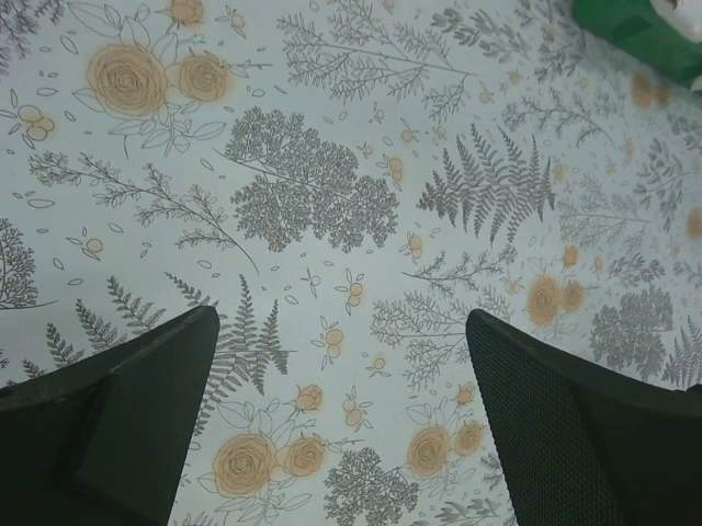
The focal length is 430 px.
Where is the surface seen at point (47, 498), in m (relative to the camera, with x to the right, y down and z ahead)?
(-0.049, 0.039, 0.071)

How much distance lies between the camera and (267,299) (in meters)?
0.274

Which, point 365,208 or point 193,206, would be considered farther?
point 365,208

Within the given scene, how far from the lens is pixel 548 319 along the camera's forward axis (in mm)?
395

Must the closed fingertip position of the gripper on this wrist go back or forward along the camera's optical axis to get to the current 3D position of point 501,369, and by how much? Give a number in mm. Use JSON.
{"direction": "back", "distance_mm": 34}

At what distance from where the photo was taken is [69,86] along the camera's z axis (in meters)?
0.222

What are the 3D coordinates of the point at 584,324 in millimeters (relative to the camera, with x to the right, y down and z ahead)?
(238, 57, 420)

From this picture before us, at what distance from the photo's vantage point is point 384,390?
12.43 inches

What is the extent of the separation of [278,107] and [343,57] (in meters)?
0.063

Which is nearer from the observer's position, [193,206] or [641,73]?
[193,206]

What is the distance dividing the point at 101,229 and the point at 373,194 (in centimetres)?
17.3

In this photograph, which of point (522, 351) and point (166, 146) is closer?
point (522, 351)

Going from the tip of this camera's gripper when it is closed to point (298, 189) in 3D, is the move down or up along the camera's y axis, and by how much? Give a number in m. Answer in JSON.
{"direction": "up", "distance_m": 0.069}

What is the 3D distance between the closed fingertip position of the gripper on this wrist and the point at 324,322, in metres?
0.144

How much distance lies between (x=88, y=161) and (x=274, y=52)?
0.130 m

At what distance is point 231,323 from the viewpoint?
0.264 meters

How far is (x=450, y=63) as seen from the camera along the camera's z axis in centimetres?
33.6

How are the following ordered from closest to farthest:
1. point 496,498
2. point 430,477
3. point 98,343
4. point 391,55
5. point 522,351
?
point 522,351, point 98,343, point 391,55, point 430,477, point 496,498

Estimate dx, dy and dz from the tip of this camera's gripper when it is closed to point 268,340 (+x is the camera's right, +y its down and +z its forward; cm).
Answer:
(-4.6, 2.9, 12.5)

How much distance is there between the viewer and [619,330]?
44.6 cm

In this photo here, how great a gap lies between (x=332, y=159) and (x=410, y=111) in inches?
3.03

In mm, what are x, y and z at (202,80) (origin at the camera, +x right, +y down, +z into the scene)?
(-83, -110, 252)

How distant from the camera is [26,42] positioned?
0.214 m

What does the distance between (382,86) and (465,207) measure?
11.5 cm

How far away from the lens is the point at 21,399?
72 millimetres

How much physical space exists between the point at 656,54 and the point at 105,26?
493 millimetres

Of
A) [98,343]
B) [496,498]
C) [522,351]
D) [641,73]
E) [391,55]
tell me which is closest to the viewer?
[522,351]
